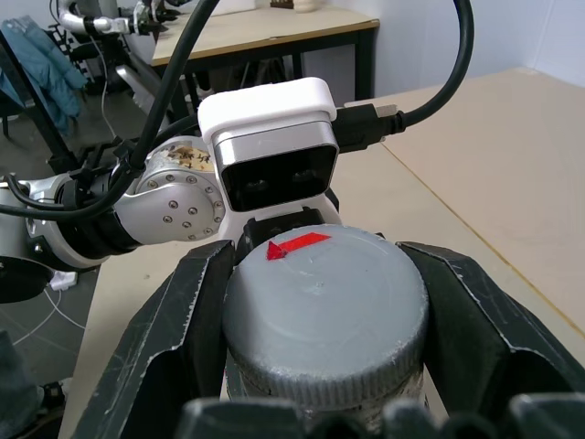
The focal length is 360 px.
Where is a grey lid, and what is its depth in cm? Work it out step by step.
Pixel: (325, 320)
Endpoints: (226, 302), (424, 330)
Apparent span = √((424 − 226)² + (330 − 302)²) = 200 px
Physical span ≈ 4.4 cm
Distance from the camera = focal length × physical span / apparent span = 360 × 4.4 / 200 = 7.9 cm
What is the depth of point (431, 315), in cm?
8.1
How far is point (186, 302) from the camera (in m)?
0.067
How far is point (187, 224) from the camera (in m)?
0.234
